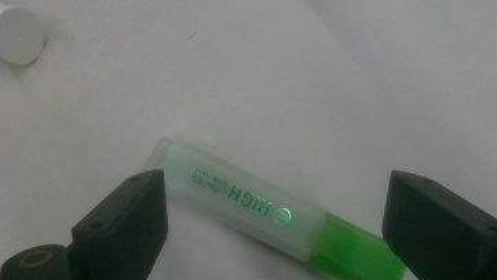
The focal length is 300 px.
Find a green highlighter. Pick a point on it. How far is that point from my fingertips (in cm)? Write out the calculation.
Where the fingertips would meet: pixel (271, 183), depth ≈ 11.2 cm
Green highlighter: pixel (270, 215), depth ≈ 12.7 cm
Forward = object depth − fingertip depth = 12.7 − 11.2 = 1.5 cm
Right of the fingertips ≈ 0.1 cm
Down from the fingertips ≈ 1.5 cm
Distance = √(forward² + right² + down²) = √(1.5² + 0.1² + 1.5²) = 2.1 cm
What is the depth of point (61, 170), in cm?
14.4
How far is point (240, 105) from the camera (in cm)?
15.3
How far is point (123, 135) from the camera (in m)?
0.148
